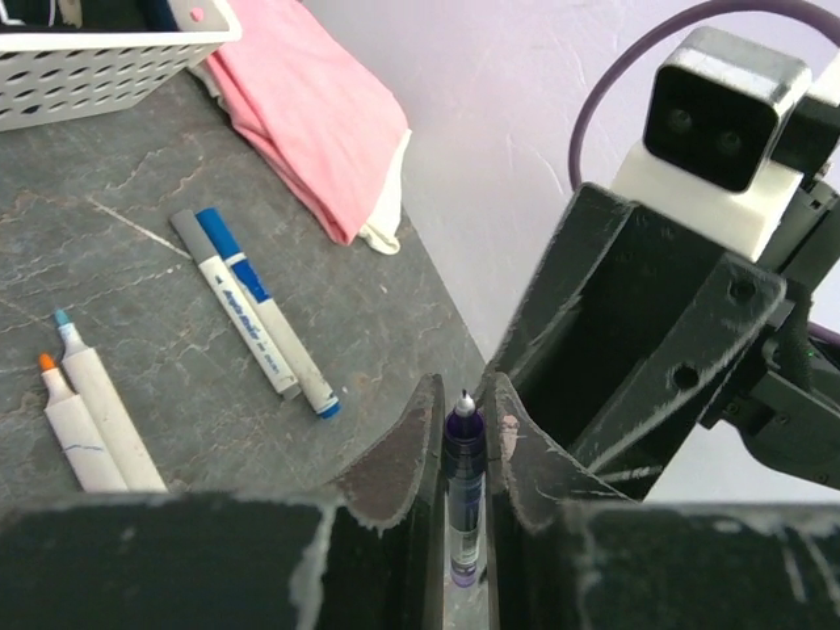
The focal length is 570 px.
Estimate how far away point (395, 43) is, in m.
0.664
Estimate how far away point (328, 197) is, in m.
0.451
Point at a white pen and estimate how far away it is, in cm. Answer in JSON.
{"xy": [66, 410], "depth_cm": 21.3}
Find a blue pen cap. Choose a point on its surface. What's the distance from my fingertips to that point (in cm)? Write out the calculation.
Where the fingertips would meet: pixel (467, 388), depth: about 14.9 cm
Blue pen cap: pixel (209, 217), depth: about 32.7 cm
Ahead = object depth - fingertip depth = 32.7 - 14.9 = 17.8 cm
Right of the fingertips: about -15.2 cm
Down from the fingertips: about -7.6 cm
Total distance = sqrt(ahead^2 + right^2 + down^2) = sqrt(17.8^2 + (-15.2)^2 + (-7.6)^2) = 24.6 cm
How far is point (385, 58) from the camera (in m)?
0.670
